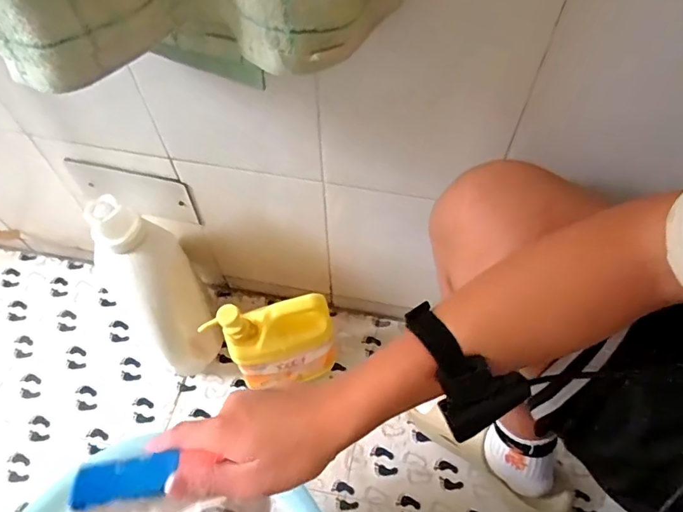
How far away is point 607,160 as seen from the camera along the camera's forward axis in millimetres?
495

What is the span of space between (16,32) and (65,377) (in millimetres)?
676

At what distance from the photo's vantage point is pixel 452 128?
0.544m

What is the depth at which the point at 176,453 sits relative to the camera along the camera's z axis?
38.3 centimetres

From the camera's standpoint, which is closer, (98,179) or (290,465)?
(290,465)

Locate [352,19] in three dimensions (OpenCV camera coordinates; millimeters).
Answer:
(9, -175, 357)

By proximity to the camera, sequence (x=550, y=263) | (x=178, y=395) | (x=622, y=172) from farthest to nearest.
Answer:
(x=178, y=395)
(x=622, y=172)
(x=550, y=263)

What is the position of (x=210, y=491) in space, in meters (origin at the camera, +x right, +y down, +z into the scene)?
(-0.092, 0.166, 0.344)

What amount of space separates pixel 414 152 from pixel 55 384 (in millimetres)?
721

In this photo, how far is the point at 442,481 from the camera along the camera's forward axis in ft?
2.453

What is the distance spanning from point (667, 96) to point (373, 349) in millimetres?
590

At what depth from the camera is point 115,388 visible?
0.836 m

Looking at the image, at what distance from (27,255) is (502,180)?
938 millimetres

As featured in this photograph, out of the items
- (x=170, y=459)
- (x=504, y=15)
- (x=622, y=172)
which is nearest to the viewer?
(x=170, y=459)

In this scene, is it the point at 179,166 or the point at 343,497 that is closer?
the point at 179,166

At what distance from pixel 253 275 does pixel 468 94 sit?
0.513 metres

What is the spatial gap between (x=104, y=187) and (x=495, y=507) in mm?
751

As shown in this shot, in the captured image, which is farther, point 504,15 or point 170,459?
point 504,15

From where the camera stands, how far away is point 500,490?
2.401 ft

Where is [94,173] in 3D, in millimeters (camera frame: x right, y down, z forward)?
(-345, -116, 690)

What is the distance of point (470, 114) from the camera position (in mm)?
525

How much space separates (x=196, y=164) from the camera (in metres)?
0.631

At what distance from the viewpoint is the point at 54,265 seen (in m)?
0.960
